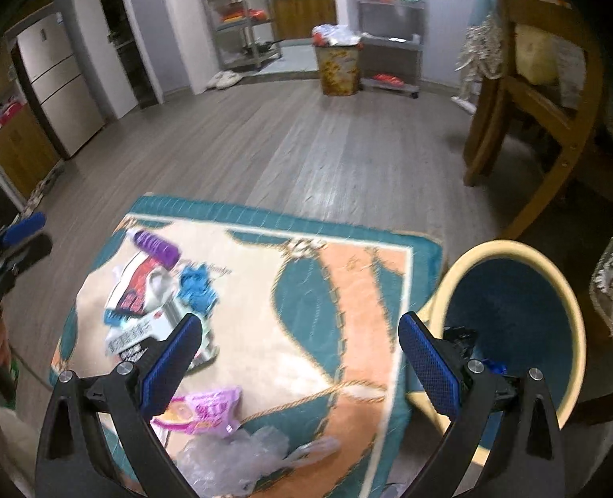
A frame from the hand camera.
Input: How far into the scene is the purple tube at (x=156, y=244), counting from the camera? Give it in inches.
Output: That's 11.1 in.
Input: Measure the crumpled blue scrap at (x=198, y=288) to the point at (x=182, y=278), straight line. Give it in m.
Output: About 0.022 m.
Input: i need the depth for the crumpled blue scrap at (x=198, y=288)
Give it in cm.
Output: Estimated at 25.3 cm.
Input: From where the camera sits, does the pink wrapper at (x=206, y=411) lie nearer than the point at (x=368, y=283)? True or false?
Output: true
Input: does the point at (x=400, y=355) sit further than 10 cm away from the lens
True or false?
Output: true
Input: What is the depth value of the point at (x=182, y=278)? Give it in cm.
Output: Somewhere near 25.1 cm.
